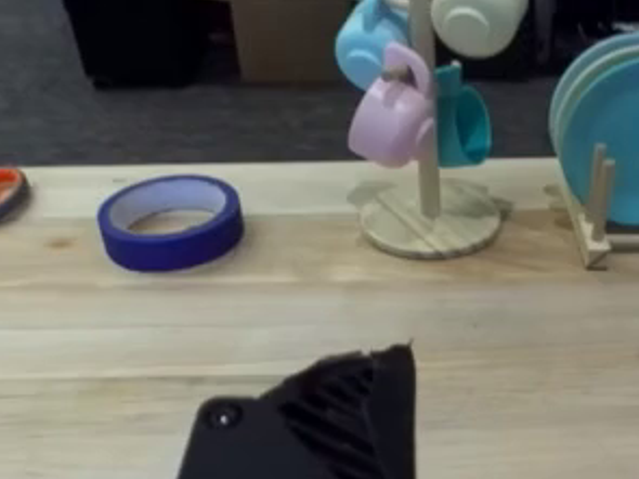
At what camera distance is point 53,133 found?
10.243 ft

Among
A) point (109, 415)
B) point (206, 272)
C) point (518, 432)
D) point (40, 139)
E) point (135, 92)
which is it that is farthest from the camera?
point (135, 92)

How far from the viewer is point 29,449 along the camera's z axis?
1.367 feet

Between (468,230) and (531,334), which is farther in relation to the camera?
(468,230)

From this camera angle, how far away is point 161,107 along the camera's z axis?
10.662 feet

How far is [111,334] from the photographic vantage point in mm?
494

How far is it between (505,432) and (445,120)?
0.24 metres

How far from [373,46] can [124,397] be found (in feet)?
0.85

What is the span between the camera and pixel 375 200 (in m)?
0.59

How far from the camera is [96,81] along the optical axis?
11.368 ft

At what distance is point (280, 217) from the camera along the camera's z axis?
60.0 centimetres

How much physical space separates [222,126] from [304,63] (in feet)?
1.62

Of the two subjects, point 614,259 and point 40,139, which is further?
point 40,139

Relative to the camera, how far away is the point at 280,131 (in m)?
2.98

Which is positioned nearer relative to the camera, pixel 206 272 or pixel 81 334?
pixel 81 334

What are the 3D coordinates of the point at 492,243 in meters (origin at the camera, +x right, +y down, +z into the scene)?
(0.122, 0.003, 0.545)

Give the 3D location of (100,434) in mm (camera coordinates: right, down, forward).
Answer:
(-113, 102, 421)

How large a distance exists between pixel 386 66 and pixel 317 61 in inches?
113.53

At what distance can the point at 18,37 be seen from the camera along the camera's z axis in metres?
4.13

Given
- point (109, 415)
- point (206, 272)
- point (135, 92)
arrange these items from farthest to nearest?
point (135, 92)
point (206, 272)
point (109, 415)

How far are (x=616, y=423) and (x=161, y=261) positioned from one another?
312mm

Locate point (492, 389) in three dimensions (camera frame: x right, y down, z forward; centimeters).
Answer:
(9.5, 8.2, 42.0)

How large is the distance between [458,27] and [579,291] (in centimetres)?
18.0
